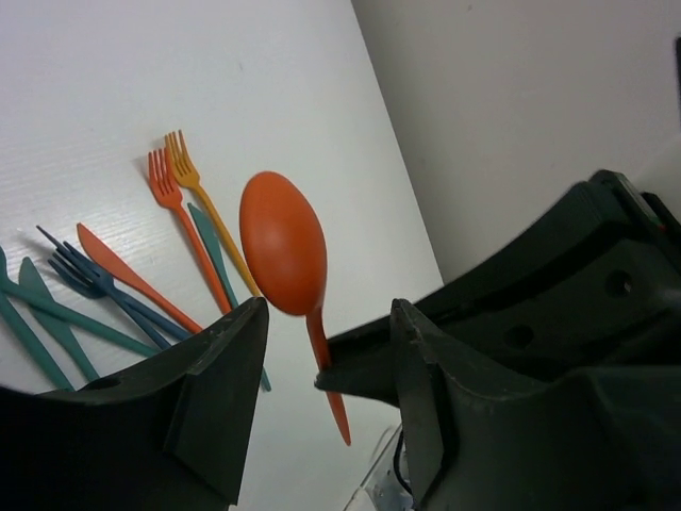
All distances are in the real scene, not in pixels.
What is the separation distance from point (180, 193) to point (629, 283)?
32.7cm

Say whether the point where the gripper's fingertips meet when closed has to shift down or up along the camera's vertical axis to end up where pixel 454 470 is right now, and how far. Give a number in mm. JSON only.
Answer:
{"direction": "down", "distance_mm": 17}

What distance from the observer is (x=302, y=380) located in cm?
43.4

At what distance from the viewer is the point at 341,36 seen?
1.894ft

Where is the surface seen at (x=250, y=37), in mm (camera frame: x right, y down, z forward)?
(-100, -239, 442)

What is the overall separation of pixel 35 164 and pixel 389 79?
55.5 centimetres

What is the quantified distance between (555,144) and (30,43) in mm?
609

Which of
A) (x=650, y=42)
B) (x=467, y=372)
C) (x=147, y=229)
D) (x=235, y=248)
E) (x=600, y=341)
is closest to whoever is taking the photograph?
(x=467, y=372)

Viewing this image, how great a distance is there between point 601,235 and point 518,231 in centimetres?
59.3

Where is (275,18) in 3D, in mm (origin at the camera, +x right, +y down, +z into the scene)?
(-79, -280, 476)

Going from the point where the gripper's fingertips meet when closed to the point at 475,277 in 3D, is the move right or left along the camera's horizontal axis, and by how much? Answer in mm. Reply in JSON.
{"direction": "right", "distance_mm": 54}

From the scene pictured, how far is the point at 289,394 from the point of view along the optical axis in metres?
0.417

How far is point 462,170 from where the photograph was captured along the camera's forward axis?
68.6cm

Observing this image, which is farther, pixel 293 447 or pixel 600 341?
pixel 293 447

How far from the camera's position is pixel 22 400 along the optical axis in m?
0.041

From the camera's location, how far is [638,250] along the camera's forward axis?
11.3 centimetres

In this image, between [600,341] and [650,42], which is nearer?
[600,341]

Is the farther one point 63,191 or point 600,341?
point 63,191

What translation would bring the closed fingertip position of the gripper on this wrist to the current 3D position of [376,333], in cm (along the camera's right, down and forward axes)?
(1.8, 1.2, 1.1)

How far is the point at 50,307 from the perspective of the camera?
0.866 feet

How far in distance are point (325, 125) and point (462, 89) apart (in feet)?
0.827

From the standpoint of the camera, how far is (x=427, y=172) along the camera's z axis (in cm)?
72.2

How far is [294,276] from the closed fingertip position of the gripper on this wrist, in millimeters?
35

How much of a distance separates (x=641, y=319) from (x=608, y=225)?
0.030m

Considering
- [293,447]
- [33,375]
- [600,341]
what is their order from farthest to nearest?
[293,447]
[33,375]
[600,341]

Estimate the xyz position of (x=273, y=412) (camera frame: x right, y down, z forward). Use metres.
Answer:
(-0.067, 0.145, 0.399)

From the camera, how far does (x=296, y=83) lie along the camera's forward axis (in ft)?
1.602
